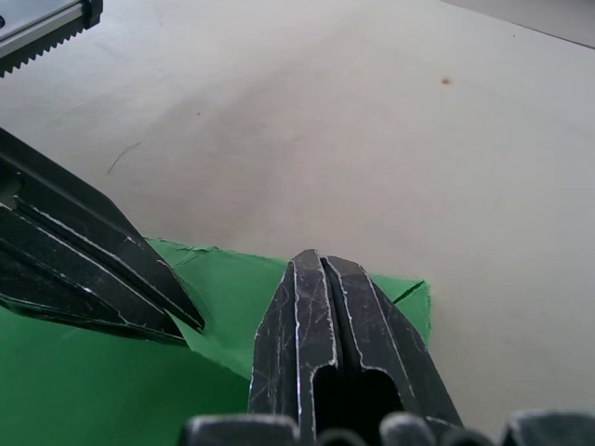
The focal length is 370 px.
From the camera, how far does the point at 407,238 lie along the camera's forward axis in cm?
13.1

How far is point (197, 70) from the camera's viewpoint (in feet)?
0.661

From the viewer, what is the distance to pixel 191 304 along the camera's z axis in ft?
0.316

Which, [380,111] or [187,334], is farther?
[380,111]

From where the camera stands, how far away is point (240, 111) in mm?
179

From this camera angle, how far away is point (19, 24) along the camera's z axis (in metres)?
0.101

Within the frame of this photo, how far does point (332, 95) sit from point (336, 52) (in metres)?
0.040

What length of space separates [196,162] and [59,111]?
8.6 cm

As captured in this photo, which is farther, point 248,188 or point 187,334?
point 248,188

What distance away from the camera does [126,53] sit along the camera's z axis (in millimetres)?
213

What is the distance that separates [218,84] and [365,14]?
4.38 inches

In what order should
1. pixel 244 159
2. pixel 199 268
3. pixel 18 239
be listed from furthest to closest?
1. pixel 244 159
2. pixel 199 268
3. pixel 18 239

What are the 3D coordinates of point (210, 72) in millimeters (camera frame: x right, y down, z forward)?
(-48, -82, 200)

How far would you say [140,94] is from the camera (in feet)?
0.624

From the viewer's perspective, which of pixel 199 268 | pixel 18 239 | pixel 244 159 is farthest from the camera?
pixel 244 159

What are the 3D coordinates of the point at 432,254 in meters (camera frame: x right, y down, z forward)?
(0.047, 0.012, 0.126)

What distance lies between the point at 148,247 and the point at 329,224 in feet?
0.218

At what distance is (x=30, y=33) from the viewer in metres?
0.101

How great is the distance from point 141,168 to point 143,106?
0.045 m

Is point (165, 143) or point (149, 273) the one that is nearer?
point (149, 273)

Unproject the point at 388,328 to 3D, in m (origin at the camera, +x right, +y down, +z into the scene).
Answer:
(0.016, 0.019, 0.064)

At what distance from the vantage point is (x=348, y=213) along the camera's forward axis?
0.139 m

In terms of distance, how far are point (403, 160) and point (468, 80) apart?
0.073 meters
